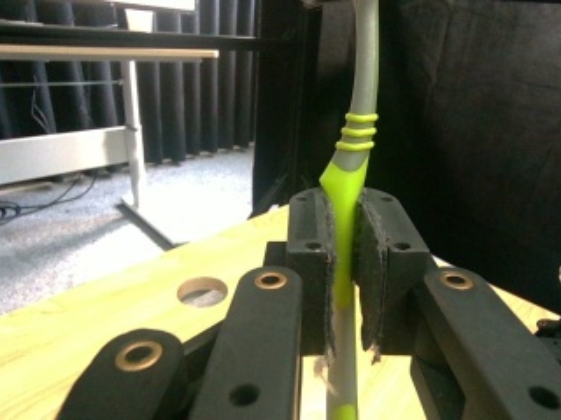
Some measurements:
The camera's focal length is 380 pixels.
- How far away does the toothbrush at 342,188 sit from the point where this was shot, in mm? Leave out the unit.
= 101
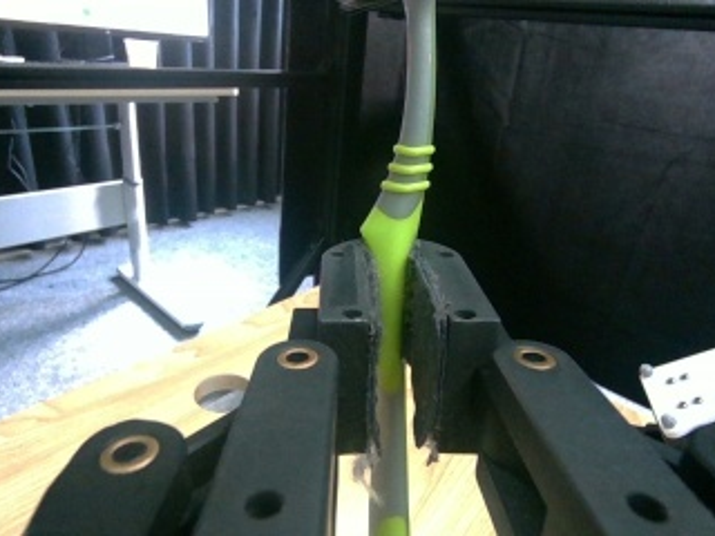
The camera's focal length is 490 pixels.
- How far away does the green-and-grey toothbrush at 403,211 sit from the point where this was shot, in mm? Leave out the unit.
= 102
